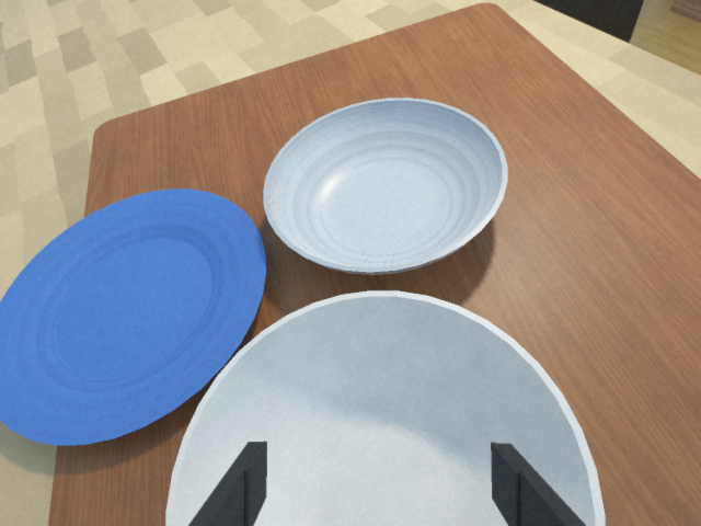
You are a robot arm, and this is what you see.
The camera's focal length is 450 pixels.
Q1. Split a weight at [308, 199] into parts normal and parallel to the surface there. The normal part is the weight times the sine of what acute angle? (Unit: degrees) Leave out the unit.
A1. 56

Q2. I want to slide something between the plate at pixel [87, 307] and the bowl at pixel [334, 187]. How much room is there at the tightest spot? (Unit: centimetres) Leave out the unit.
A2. 2

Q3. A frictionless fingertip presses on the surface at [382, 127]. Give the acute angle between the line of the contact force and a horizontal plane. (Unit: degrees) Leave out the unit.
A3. 44

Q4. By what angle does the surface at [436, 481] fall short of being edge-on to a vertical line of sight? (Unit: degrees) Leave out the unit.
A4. 90

